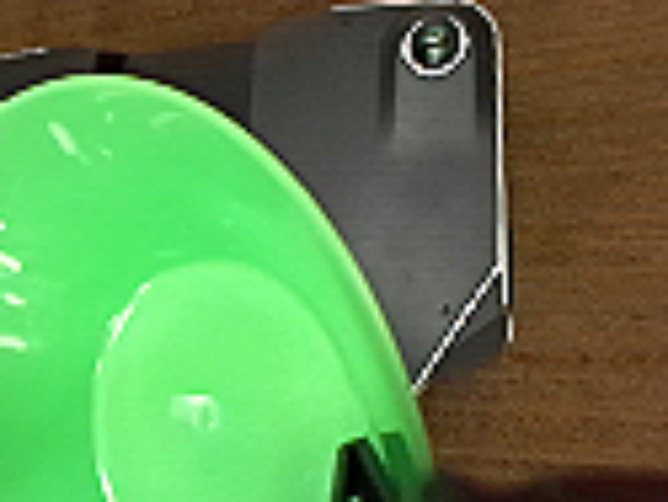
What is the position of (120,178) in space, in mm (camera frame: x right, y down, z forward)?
(-73, -25, 161)

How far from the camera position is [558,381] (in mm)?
614

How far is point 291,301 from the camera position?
0.16 metres

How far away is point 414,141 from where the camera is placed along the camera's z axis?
1.404 ft

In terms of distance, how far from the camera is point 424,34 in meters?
0.43

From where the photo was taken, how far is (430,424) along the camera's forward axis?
0.71 meters

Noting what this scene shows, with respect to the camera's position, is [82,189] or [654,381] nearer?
[82,189]

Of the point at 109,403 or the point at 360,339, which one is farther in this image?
the point at 109,403

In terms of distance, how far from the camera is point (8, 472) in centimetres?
16.4

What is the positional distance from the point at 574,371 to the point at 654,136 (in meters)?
0.30

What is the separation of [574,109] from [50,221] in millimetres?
606

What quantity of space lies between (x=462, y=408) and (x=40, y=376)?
24.08 inches

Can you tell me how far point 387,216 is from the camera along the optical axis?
0.42 meters

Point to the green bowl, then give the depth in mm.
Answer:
(125, 307), 177 mm

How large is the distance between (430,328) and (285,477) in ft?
0.83

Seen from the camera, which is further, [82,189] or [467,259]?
[467,259]

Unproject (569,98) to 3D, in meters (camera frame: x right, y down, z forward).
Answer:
(0.283, -0.185, 0.603)

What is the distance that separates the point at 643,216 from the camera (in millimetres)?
596
